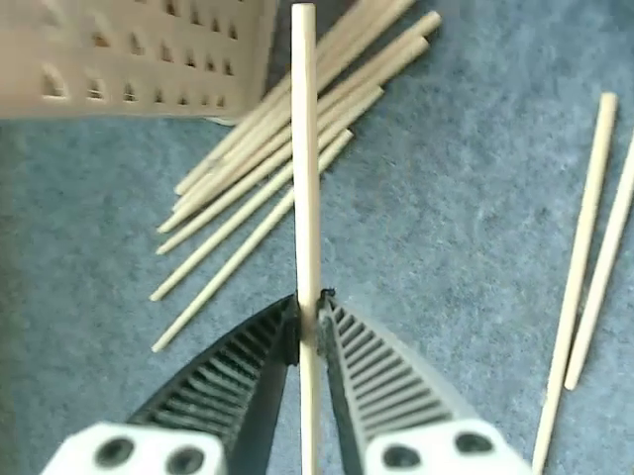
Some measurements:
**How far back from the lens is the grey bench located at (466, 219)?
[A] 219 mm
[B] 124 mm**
[A] 219 mm

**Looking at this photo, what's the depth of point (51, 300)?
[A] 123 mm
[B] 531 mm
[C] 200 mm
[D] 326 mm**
[D] 326 mm

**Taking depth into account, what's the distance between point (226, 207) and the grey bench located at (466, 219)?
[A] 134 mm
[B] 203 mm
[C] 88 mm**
[A] 134 mm

